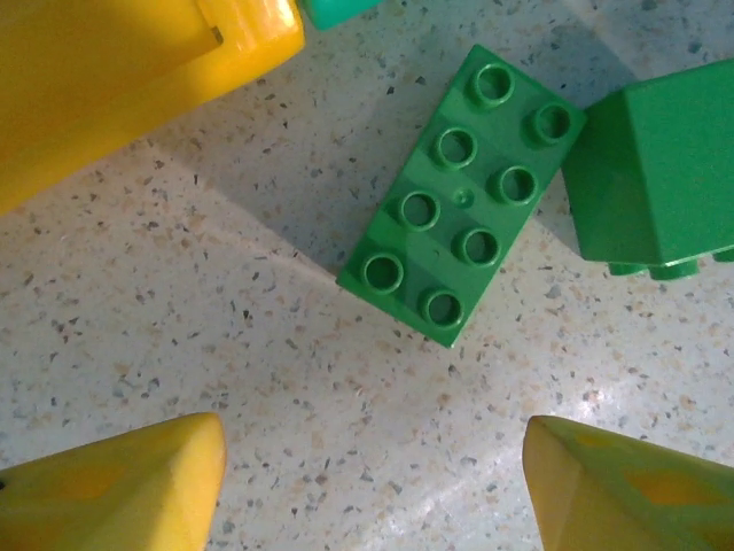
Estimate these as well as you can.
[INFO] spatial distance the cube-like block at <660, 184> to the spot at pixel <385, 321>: 7.1 cm
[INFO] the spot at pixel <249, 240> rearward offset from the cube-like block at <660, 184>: 2.7 cm
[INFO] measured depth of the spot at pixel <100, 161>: 11.5 cm
